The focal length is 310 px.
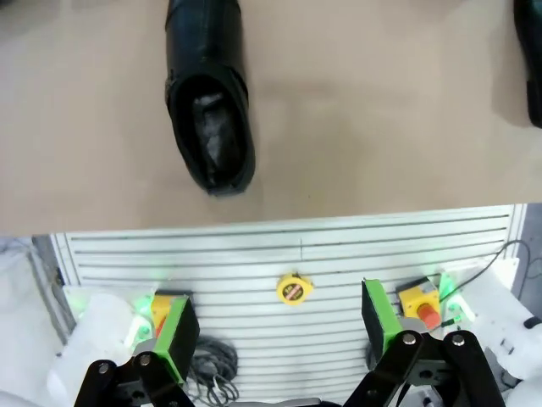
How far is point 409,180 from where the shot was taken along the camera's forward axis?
37.6 cm

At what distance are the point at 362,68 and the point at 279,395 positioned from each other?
0.747 metres

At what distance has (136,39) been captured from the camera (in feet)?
1.011

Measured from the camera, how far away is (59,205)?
1.222 ft

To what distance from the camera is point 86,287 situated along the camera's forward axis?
1.879 ft

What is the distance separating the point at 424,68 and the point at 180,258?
1.668 ft

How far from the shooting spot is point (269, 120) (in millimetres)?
348

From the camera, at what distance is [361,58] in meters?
0.325

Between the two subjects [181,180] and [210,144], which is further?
[181,180]

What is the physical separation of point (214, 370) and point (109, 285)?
296 millimetres

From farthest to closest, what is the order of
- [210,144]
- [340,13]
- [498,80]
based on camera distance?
[498,80] → [340,13] → [210,144]

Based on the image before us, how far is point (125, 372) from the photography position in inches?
3.93

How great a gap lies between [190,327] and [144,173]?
27.4cm

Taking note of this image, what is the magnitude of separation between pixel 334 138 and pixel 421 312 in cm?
38.9

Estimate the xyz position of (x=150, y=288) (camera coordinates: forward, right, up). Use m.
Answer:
(0.577, -0.250, -0.162)

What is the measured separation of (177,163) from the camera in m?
0.361

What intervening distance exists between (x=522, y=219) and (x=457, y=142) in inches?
15.60

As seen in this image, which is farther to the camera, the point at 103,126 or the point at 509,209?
the point at 509,209

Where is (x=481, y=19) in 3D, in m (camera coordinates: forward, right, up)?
(0.300, 0.291, 0.265)

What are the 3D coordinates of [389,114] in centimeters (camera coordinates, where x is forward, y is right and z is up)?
(34.7, 14.2, 11.6)

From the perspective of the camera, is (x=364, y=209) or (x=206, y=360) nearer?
(x=364, y=209)

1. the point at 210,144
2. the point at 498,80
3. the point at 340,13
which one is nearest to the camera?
the point at 210,144

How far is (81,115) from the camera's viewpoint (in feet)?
1.098
